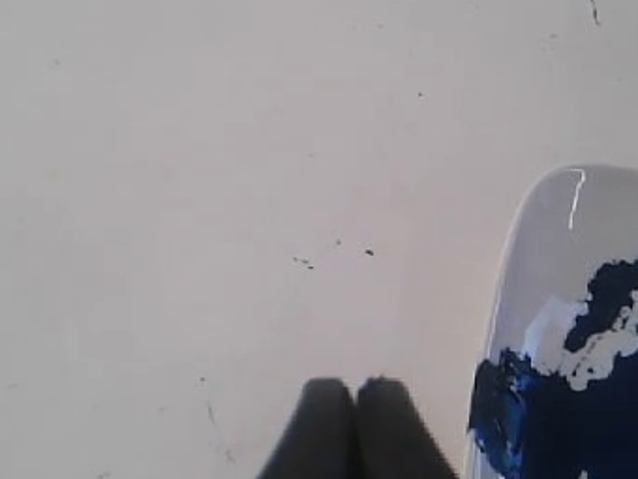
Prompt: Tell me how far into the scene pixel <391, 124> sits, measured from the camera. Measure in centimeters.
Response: 38.3 cm

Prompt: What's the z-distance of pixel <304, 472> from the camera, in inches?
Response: 3.6 in

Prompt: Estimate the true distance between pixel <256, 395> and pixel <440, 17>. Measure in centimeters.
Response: 23.7 cm

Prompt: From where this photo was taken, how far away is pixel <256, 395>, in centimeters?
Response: 28.6 cm

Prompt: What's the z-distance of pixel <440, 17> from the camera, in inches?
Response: 17.6 in

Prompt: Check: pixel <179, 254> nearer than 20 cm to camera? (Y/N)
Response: N

